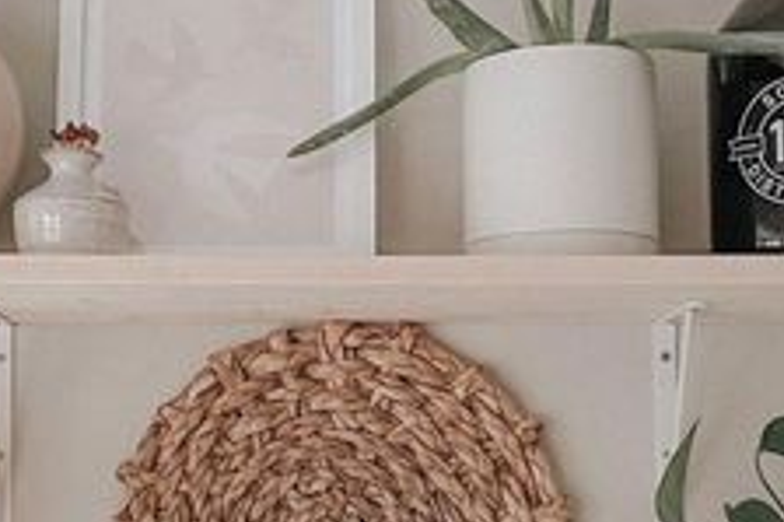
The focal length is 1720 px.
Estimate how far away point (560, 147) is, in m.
1.195
